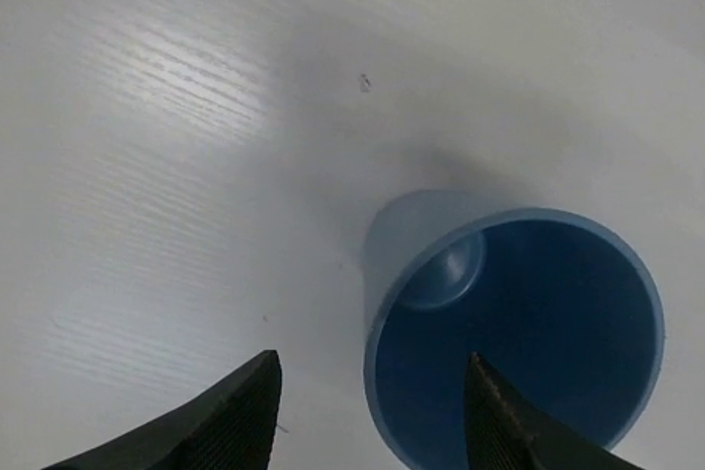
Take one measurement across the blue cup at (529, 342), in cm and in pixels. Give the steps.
Physical span: about 8.5 cm
Endpoints: (367, 342), (662, 342)
Apparent span = 662 - 367 = 295 px
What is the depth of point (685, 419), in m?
0.343
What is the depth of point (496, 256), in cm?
28.9
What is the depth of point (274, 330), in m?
0.290
